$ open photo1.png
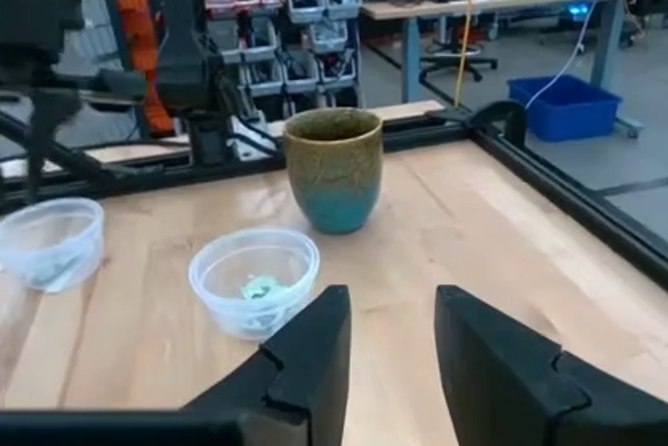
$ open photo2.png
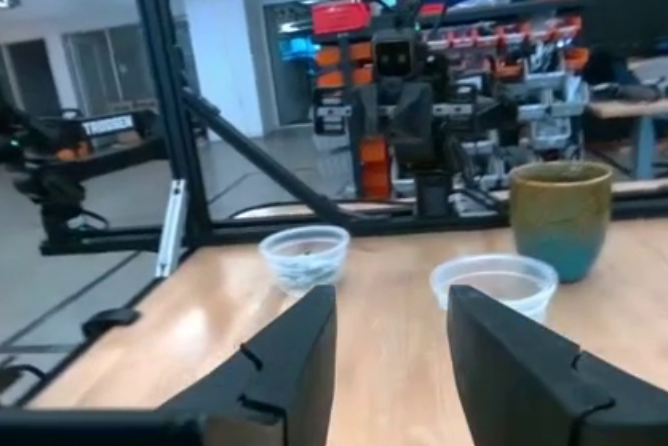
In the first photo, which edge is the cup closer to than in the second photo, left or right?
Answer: Left.
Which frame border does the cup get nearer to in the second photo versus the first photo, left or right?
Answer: Right.
